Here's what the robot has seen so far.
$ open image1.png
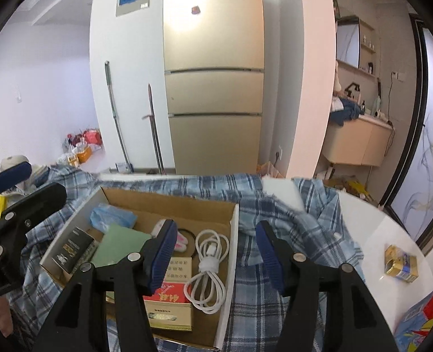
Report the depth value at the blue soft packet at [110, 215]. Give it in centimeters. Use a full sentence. Measured from the camera, the blue soft packet at [110, 215] is 22.6 centimeters away.
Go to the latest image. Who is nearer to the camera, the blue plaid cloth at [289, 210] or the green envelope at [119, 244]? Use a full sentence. Comparing the blue plaid cloth at [289, 210] and the green envelope at [119, 244], the smaller distance from the camera belongs to the green envelope.
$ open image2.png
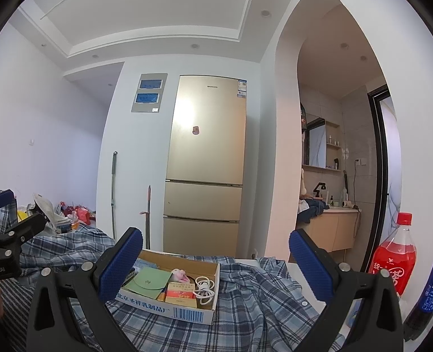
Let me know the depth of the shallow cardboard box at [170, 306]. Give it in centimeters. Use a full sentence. In camera coordinates, the shallow cardboard box at [170, 306] has a depth of 21.4 centimeters.
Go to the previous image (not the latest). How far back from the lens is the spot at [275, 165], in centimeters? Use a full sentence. From the lens, the spot at [275, 165] is about 144.6 centimeters away.
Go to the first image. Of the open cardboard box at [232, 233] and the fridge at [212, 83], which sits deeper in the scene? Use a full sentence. For the open cardboard box at [232, 233] versus the fridge at [212, 83], the deeper object is the fridge.
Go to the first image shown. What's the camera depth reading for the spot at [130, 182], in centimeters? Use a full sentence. The camera is separated from the spot at [130, 182] by 34.3 centimeters.
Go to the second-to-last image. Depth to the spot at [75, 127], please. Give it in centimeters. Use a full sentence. The camera's distance to the spot at [75, 127] comes out to 220.3 centimeters.
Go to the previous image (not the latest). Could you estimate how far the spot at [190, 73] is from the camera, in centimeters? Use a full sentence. The distance between the lens and the spot at [190, 73] is 78.1 centimeters.
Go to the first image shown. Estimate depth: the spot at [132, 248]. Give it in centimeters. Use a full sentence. The range from the camera to the spot at [132, 248] is 18.0 centimeters.
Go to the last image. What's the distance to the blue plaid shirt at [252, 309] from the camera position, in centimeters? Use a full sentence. The distance between the lens and the blue plaid shirt at [252, 309] is 25.1 centimeters.
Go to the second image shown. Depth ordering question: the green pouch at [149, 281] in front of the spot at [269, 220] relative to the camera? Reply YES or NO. YES
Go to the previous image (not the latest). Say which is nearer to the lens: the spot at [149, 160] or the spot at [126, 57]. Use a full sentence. Between the spot at [126, 57] and the spot at [149, 160], the nearer to the camera turns out to be the spot at [126, 57].
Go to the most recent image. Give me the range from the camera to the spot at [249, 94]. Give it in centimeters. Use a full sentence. Relative to the camera, the spot at [249, 94] sits at a depth of 175.9 centimeters.
